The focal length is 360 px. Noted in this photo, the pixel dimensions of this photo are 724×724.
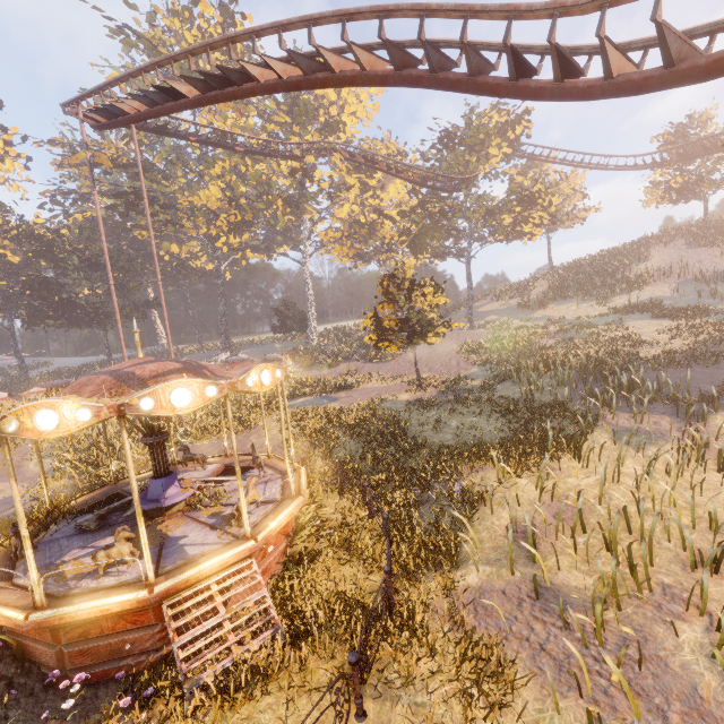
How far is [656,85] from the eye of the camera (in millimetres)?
5871

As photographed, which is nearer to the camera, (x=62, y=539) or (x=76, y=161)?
(x=62, y=539)

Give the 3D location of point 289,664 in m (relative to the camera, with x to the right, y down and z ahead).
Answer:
(-1.31, 5.42, 6.48)

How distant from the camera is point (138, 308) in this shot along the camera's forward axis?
45.7 meters

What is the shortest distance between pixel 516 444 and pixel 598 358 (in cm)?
892

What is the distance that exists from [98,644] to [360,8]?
1363 centimetres

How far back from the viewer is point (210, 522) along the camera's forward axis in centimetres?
927

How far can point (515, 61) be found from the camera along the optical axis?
687 centimetres

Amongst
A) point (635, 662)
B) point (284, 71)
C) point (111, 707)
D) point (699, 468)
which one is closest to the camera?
point (635, 662)

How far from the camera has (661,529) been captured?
8.04 m

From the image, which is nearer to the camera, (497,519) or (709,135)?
(497,519)

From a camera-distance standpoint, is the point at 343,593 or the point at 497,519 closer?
the point at 343,593

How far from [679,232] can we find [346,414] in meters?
48.6

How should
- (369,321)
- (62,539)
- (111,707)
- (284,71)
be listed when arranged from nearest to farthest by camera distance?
(111,707)
(62,539)
(284,71)
(369,321)

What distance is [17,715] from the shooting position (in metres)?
6.46

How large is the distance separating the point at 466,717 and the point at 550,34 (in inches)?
418

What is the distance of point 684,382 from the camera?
15.2 metres

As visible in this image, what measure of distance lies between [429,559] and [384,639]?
8.25ft

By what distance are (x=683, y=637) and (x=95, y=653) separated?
33.9 ft

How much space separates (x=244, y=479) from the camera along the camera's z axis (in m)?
11.8

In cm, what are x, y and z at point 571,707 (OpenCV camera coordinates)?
(310, 511, 536)

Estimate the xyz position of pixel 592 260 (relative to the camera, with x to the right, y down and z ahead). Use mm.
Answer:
(28299, -12446, 44500)

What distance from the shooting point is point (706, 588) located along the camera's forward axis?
586cm
